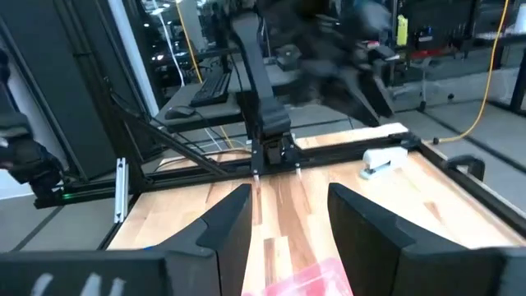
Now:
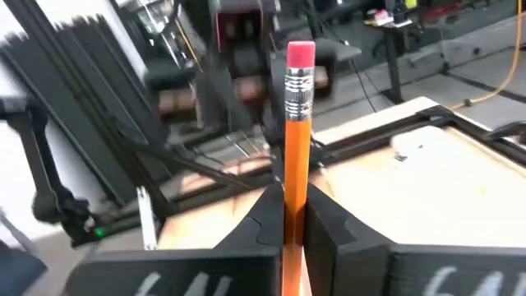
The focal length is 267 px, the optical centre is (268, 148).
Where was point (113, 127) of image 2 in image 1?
[107, 94]
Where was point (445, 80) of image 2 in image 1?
[419, 117]
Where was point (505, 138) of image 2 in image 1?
[458, 168]
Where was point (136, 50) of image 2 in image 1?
[131, 28]
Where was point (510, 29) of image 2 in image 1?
[482, 83]
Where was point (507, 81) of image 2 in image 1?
[471, 128]
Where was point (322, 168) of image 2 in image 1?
[299, 168]
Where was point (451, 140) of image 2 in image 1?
[415, 163]
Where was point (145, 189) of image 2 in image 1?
[125, 161]
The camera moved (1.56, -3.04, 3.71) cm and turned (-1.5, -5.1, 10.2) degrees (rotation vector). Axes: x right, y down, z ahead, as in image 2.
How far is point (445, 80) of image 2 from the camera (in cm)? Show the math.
In image 1: (419, 117)
Lens distortion: small
Without the rotation = (419, 117) rotated by (1.5, 5.1, -10.2) degrees = (444, 78)
Shift in y = 78 − 80 = -2 px, too small to triangulate
Depth by eye ≈ 276.4 cm
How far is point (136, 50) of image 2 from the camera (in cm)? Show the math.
In image 1: (131, 28)
Lens distortion: small
Without the rotation = (131, 28) rotated by (1.5, 5.1, -10.2) degrees = (140, 48)
Shift in x = 140 − 136 = 4 px, too small to triangulate
Depth by eye ≈ 318.5 cm
